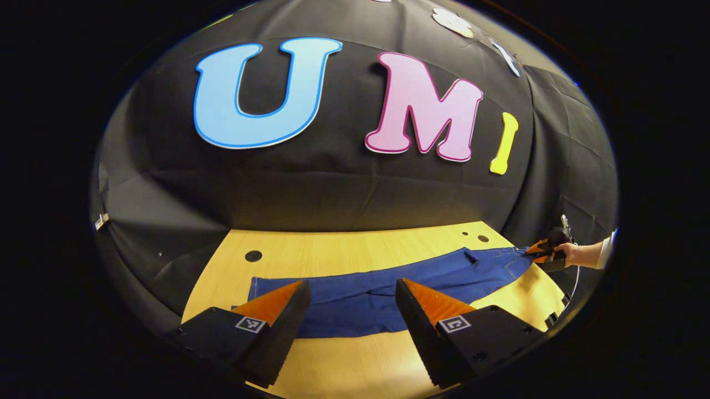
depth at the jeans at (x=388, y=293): 338 millimeters.
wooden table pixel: (x=344, y=244)
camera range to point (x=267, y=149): 329 millimeters.
